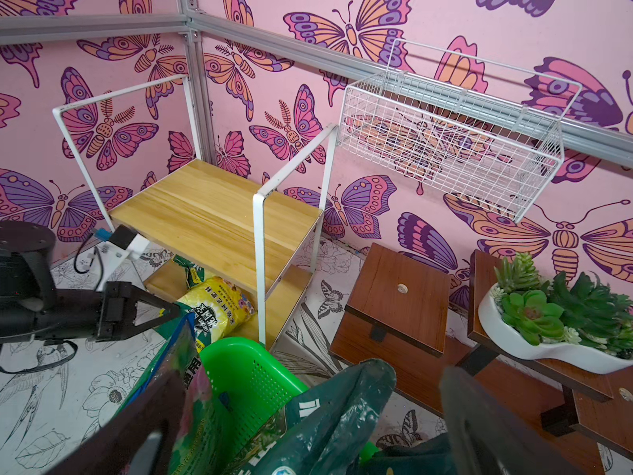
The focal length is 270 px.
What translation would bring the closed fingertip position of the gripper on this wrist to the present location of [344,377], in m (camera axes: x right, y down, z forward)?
(0.022, 0.053, 0.116)

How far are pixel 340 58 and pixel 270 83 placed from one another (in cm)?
20.9

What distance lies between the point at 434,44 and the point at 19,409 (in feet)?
2.753

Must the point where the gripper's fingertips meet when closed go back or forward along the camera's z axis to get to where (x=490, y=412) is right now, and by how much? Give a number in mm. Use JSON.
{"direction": "back", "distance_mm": 21}

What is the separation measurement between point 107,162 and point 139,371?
0.465 meters

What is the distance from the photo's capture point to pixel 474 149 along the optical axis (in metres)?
0.480

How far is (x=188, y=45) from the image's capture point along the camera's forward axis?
0.654 metres

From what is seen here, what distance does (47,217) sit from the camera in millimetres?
580

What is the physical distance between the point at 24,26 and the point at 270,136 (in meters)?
0.459

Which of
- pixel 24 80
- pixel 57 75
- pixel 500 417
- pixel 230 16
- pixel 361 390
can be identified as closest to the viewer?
pixel 500 417

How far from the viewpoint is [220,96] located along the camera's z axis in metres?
0.724

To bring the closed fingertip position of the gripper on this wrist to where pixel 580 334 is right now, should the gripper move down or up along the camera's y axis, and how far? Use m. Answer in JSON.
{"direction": "down", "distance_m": 0.045}

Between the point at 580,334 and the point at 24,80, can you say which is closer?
the point at 580,334

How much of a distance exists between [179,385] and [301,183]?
67.3 centimetres

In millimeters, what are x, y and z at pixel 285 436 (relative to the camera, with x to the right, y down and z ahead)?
(-24, 140, 205)

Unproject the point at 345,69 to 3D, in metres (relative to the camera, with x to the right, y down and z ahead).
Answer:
(0.054, -0.293, 0.493)

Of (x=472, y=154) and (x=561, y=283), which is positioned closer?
(x=561, y=283)

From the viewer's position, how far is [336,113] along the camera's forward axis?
582 mm

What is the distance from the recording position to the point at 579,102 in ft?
1.264

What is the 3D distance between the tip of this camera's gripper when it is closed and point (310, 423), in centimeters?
12.7

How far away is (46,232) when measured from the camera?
0.942 ft

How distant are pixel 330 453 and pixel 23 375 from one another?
55.4 centimetres

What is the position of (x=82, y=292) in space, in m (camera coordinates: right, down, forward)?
(-0.287, 0.063, 0.325)

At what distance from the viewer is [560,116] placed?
0.370 meters

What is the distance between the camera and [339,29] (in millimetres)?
489

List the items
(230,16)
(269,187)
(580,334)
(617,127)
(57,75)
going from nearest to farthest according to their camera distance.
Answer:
(269,187), (580,334), (617,127), (57,75), (230,16)

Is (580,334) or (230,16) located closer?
(580,334)
